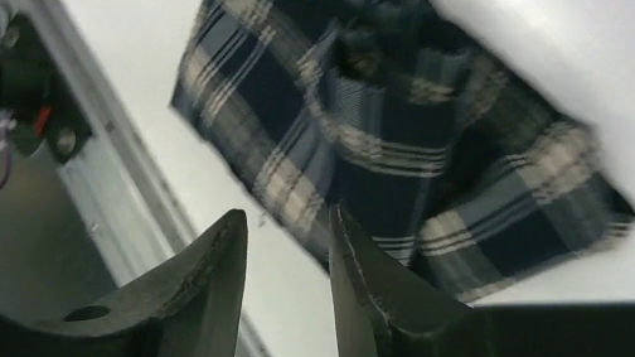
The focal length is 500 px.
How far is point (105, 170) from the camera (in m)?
0.544
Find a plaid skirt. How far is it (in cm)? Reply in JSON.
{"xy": [300, 37], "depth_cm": 33.4}
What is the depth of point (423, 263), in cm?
30.5
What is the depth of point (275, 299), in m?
0.434
